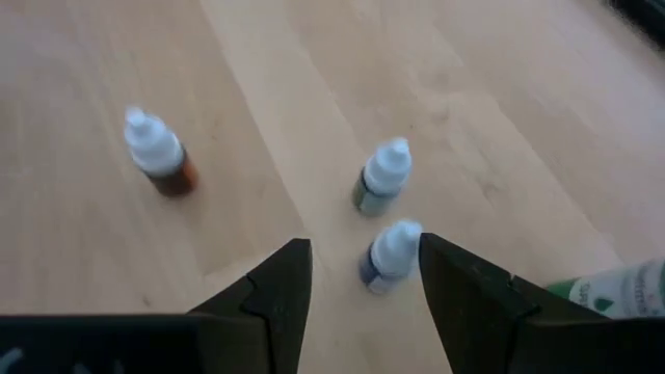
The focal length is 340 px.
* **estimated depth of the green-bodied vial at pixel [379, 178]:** 5 inches
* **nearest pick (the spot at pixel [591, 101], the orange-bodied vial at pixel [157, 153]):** the orange-bodied vial at pixel [157, 153]
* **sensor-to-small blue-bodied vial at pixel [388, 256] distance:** 5 inches
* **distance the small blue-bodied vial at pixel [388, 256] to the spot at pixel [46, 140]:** 6 inches
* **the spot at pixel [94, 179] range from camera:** 6 inches
